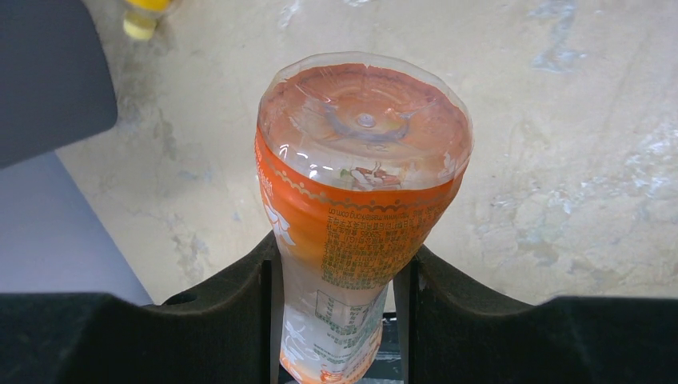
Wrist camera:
Question: I want to know how far the orange-labelled plastic bottle seen at (x=361, y=176) is from the camera. Tell me briefly.
Answer: The depth is 8.8 centimeters.

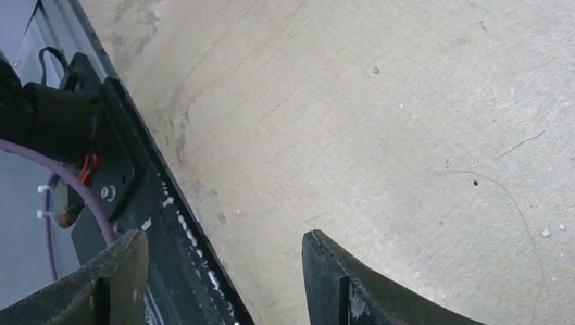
Question: I want to know how far the black base rail seen at (x=194, y=282) is from the camera. Tell me briefly.
Answer: The depth is 29.6 centimeters.

